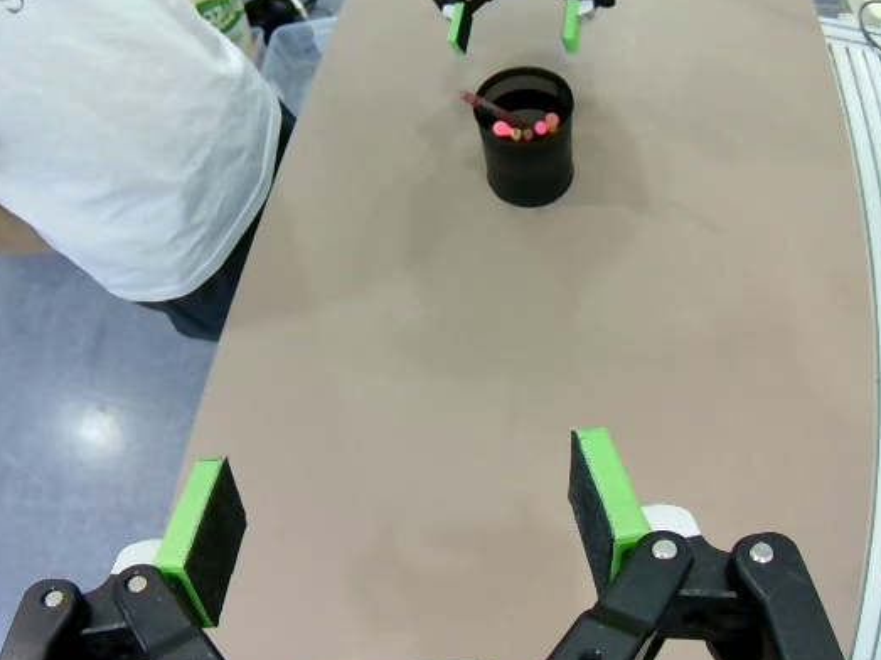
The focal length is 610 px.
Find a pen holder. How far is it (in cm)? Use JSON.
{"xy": [529, 172], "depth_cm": 49.7}
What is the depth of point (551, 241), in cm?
53.3
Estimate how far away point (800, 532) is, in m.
0.380
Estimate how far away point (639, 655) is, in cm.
7.4
